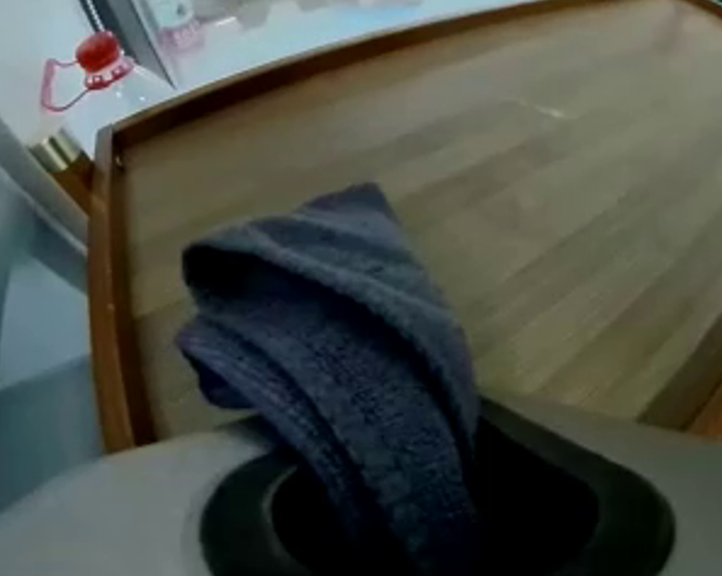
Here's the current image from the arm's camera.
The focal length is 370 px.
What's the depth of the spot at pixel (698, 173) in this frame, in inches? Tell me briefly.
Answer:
Roughly 6.1 inches from the viewpoint.
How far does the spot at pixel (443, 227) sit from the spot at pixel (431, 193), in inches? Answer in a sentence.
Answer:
The distance is about 0.8 inches.
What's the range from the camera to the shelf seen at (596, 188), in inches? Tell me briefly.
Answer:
Somewhere near 6.3 inches.
